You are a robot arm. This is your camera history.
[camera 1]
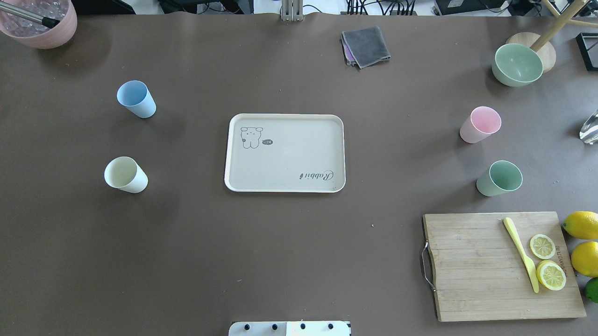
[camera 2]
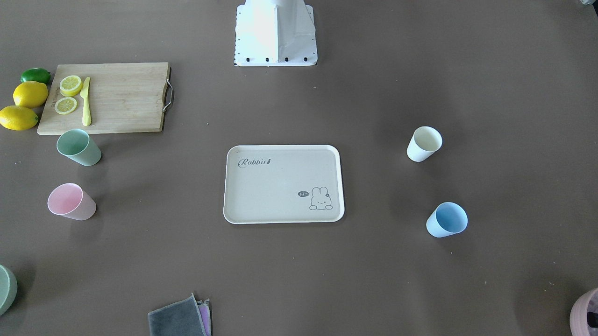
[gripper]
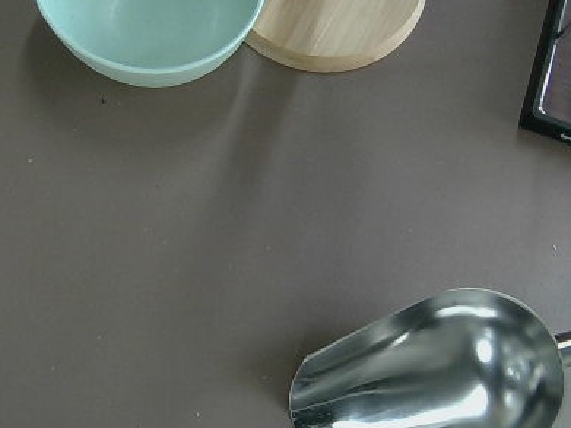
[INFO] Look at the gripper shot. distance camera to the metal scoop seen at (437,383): 372 millimeters
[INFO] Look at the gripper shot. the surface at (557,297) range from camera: 432 millimeters
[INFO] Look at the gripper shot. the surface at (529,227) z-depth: 443 millimeters
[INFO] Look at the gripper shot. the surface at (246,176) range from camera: 426 millimeters
